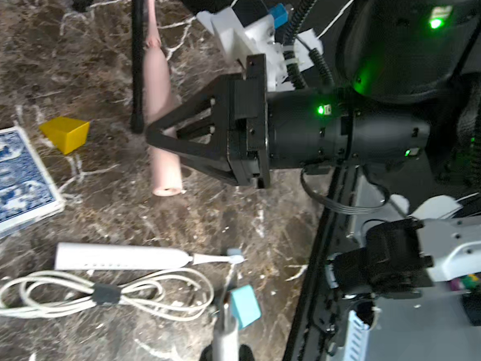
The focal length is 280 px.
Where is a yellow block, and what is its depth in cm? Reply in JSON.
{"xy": [66, 130], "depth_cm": 29.2}
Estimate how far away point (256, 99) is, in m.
0.181
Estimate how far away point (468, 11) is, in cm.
11.3
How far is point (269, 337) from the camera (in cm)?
36.5
